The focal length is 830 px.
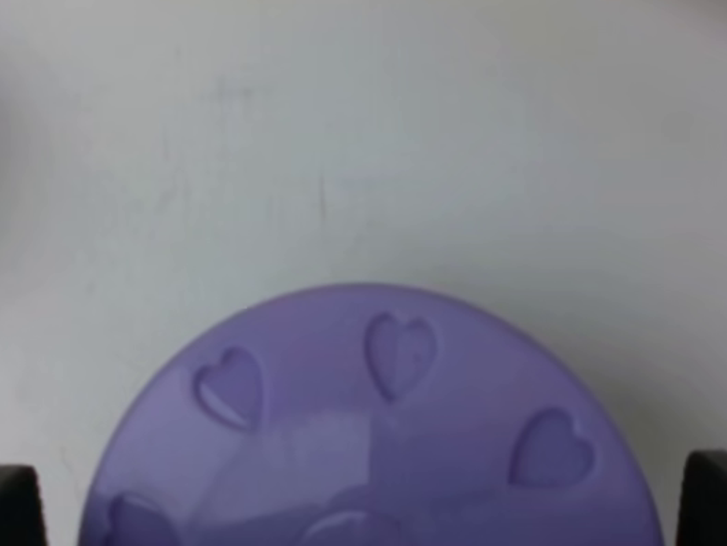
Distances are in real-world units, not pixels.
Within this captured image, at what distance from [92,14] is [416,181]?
0.077 m

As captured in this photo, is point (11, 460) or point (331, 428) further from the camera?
point (11, 460)

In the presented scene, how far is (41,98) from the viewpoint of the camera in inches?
6.93

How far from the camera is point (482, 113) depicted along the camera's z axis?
0.171m

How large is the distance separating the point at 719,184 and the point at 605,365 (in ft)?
0.137

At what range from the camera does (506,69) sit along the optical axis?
0.171 meters

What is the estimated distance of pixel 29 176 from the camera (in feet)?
0.572

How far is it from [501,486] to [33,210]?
116 millimetres

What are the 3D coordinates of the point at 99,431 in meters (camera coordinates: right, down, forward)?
(-0.053, 0.032, 0.168)

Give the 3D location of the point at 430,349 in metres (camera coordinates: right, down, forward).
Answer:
(0.009, 0.010, 0.110)

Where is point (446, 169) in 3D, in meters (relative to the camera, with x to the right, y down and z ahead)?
(0.017, -0.021, 0.170)

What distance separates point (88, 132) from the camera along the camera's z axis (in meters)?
0.175

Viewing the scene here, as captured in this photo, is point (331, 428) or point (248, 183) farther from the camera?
point (248, 183)

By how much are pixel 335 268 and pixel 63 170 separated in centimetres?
6.1

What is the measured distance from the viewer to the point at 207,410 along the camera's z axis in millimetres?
111

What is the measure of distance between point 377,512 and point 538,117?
3.72 inches

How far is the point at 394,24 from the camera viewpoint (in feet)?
0.570

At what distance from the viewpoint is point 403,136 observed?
0.561ft

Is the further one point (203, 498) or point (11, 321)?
point (11, 321)

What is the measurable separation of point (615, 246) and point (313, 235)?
0.060 m

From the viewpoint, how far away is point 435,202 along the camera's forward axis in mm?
169
